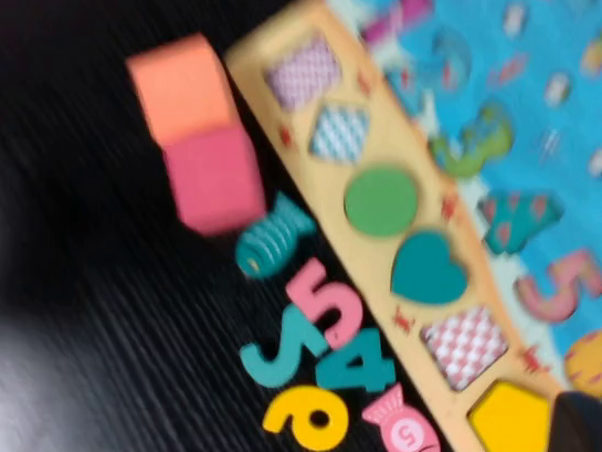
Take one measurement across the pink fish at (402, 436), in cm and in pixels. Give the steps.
Physical span ≈ 2.3 cm
Edge pixels: (386, 448), (425, 419)
Span in pixels = √((425 − 386)² + (448 − 419)²) = 49 px
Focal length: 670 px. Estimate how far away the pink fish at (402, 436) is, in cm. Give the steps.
Depth = focal length × physical span / span in pixels = 670 × 2.3 / 49 = 31.4 cm
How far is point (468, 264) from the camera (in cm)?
33.2
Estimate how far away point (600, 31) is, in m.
0.340
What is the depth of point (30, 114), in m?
0.349
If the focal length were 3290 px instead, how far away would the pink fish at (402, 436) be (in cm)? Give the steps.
Depth = focal length × physical span / span in pixels = 3290 × 2.3 / 49 = 154.4 cm
